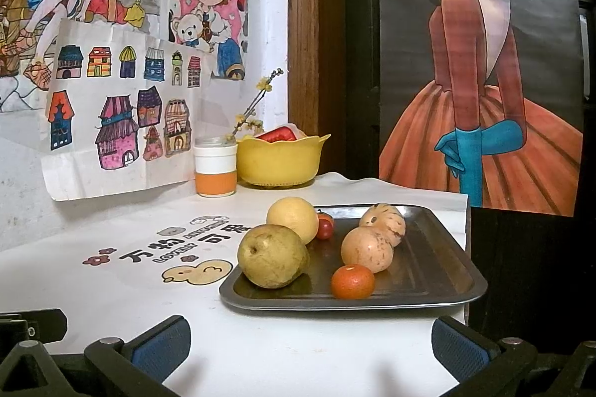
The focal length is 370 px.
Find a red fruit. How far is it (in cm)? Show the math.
Position in the image: (352, 282)
Edge pixels: (330, 281), (374, 281)
Apparent size = 374 − 330 = 44 px
Physical size ≈ 3.2 cm
Depth = focal length × physical size ÷ apparent size = 370 × 3.2 ÷ 44 = 26.9 cm
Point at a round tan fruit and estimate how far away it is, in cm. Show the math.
Position in the image: (366, 246)
Edge pixels: (343, 241), (393, 256)
Apparent size = √((393 − 343)² + (256 − 241)²) = 52 px
Physical size ≈ 4.7 cm
Depth = focal length × physical size ÷ apparent size = 370 × 4.7 ÷ 52 = 33.4 cm
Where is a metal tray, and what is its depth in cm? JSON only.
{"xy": [432, 271], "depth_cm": 32.2}
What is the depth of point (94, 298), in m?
0.277
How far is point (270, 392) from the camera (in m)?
0.187
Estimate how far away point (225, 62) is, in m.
0.732
